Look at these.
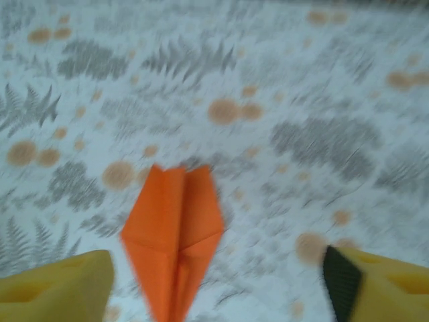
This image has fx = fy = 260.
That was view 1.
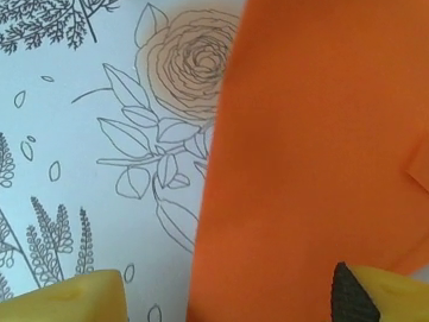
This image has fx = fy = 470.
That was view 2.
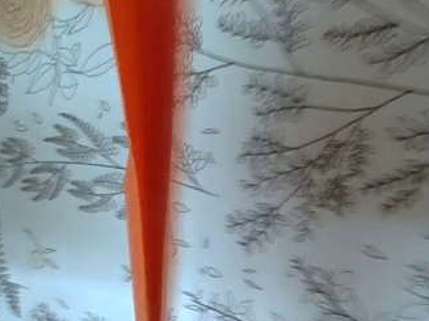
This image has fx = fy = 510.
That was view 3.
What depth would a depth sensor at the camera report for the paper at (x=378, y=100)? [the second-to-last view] Estimated at 11.5 cm.
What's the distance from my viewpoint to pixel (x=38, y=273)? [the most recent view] Around 20.4 cm.
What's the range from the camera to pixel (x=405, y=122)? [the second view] About 11.6 cm.
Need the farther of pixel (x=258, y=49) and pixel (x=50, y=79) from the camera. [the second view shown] Pixel (x=50, y=79), I'd say.
